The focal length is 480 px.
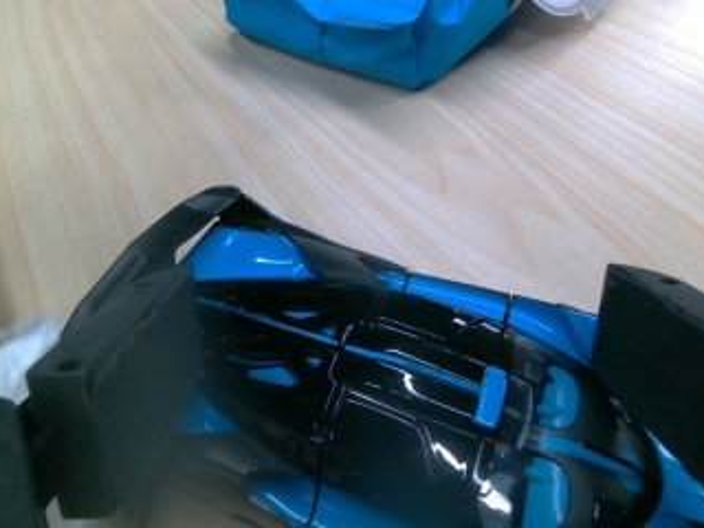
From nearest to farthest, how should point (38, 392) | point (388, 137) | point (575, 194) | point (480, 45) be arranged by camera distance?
1. point (38, 392)
2. point (575, 194)
3. point (388, 137)
4. point (480, 45)

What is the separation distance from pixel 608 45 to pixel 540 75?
4.0cm

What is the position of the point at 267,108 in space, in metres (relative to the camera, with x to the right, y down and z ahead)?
(-0.036, -0.066, 0.204)

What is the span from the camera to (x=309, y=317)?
0.101m

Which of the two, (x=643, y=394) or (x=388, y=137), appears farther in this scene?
(x=388, y=137)

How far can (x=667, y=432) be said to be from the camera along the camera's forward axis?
7.2cm

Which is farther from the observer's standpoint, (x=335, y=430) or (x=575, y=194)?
(x=575, y=194)

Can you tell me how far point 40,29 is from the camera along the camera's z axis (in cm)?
27.2

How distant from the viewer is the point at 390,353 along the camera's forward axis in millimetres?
91

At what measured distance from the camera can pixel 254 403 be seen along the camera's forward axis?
0.308ft

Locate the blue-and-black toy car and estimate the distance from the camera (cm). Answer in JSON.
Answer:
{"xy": [372, 372], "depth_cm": 8.9}

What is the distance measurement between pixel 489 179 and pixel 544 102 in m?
0.051

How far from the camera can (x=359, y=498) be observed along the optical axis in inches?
3.35

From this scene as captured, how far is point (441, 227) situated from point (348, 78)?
9.5 cm

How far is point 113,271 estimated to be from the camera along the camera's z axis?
104mm

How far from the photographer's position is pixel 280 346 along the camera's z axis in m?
0.098

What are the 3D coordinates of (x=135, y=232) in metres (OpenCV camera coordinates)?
(-0.075, -0.011, 0.166)

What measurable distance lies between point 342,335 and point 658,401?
5.5 cm
